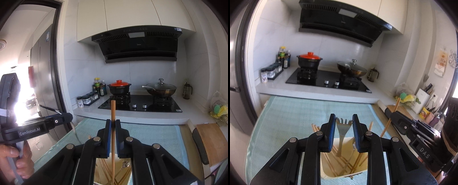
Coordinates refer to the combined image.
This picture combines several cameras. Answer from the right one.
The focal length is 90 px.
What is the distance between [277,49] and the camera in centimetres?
65.5

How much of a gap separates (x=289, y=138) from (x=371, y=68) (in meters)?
1.218

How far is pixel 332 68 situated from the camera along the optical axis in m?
1.076

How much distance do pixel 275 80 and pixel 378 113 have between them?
0.881 m

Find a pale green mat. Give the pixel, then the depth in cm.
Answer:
(294, 113), 43.0 cm

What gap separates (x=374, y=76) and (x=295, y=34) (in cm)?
114.3

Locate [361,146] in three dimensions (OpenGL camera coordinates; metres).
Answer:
(0.015, -0.045, -0.064)

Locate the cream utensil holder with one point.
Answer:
(329, 173)

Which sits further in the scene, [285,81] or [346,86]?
[346,86]

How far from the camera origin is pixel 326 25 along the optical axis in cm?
67.8

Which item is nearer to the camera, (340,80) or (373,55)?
(340,80)

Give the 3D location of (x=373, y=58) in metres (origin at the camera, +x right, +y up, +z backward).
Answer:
(0.417, 0.509, -1.117)

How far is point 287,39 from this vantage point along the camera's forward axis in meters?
0.730

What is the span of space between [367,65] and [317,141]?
1.239 meters

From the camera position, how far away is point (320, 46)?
903 millimetres

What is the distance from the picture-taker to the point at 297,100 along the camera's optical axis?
0.528 m

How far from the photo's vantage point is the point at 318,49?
0.912 metres

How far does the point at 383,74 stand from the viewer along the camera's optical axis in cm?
99.6

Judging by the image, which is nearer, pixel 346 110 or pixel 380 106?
pixel 346 110
